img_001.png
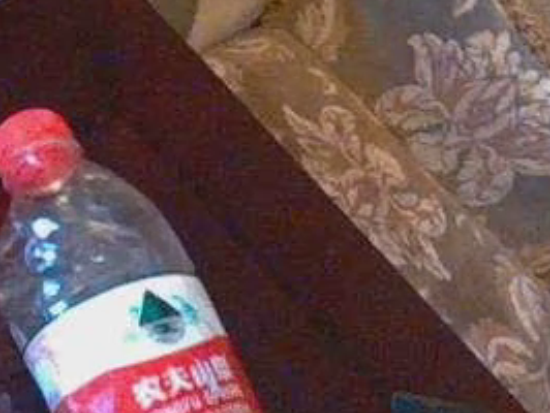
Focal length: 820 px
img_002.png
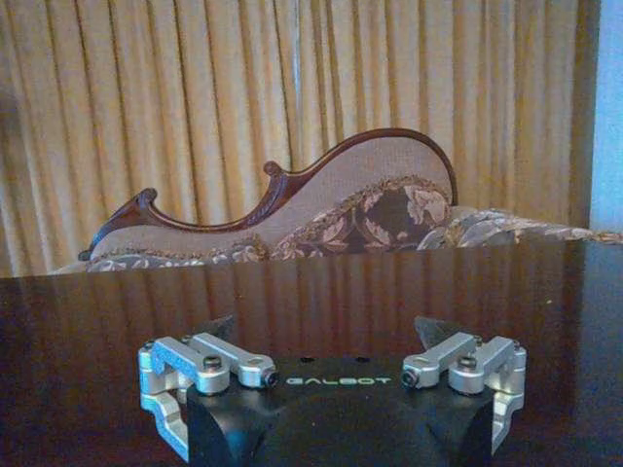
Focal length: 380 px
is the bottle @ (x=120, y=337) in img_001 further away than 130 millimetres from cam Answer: yes
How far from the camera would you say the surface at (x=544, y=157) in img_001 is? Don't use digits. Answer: one thousand three hundred six millimetres
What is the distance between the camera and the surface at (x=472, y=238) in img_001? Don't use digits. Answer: one thousand two hundred ninety-five millimetres
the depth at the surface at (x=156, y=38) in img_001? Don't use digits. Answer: four hundred eighteen millimetres
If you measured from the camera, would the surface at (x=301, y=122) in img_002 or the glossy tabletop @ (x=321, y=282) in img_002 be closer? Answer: the glossy tabletop @ (x=321, y=282) in img_002
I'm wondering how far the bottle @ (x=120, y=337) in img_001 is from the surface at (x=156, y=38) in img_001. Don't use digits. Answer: two hundred fifteen millimetres
